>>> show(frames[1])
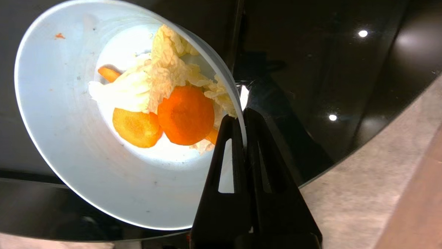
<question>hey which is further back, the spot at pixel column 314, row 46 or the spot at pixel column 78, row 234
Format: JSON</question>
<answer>{"estimate": "spot at pixel column 78, row 234"}</answer>
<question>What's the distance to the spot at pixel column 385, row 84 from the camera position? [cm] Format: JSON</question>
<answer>{"estimate_cm": 23.6}</answer>
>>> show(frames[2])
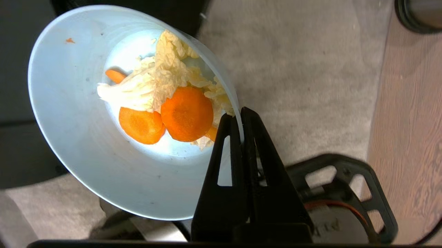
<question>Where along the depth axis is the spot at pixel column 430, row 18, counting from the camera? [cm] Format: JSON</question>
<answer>{"estimate_cm": 60.4}</answer>
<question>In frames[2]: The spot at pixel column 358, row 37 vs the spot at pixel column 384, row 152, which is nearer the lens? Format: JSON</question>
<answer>{"estimate": "spot at pixel column 358, row 37"}</answer>
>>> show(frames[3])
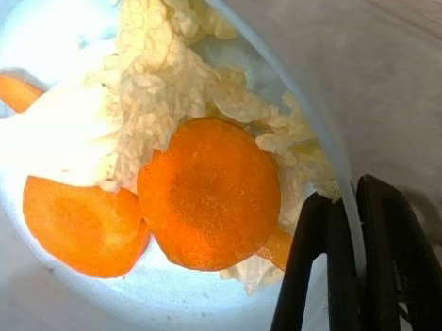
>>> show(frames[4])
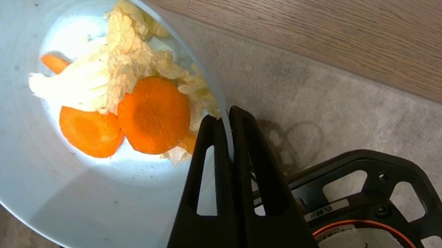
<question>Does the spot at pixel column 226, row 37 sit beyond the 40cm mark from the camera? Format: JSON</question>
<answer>{"estimate": true}</answer>
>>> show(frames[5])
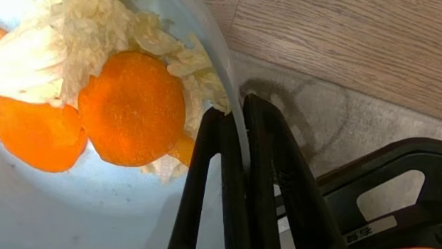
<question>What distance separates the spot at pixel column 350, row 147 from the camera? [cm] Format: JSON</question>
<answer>{"estimate_cm": 79.1}</answer>
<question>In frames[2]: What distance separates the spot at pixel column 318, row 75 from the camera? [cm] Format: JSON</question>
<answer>{"estimate_cm": 69.2}</answer>
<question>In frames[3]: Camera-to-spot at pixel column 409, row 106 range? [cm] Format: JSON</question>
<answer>{"estimate_cm": 73.0}</answer>
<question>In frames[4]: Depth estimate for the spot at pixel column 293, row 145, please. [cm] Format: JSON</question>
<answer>{"estimate_cm": 80.8}</answer>
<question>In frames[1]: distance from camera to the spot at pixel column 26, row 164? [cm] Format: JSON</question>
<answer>{"estimate_cm": 28.3}</answer>
